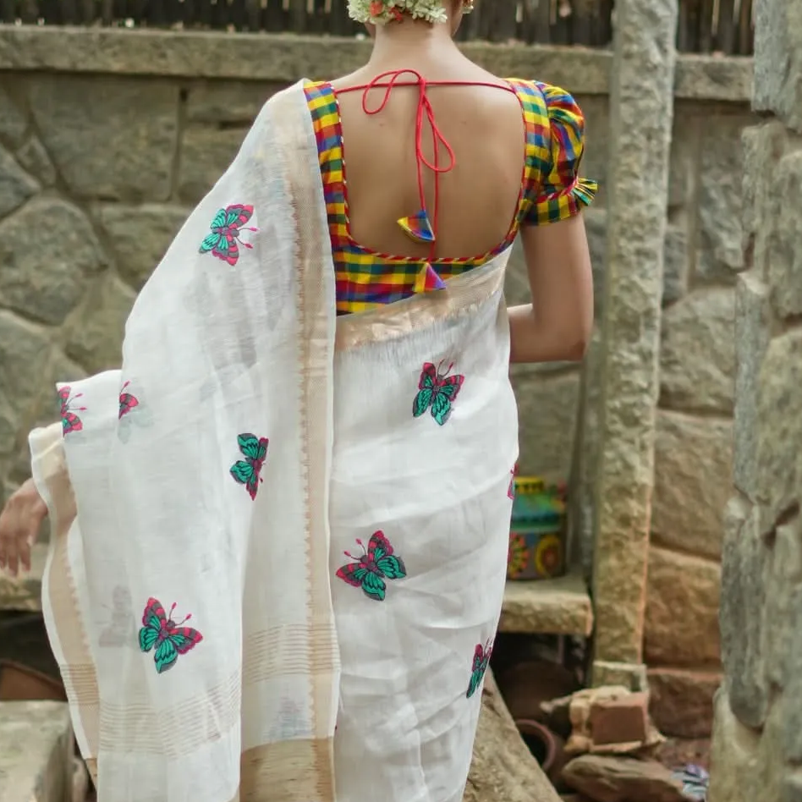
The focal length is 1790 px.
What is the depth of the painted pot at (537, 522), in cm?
525.4
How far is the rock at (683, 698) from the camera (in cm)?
530.1
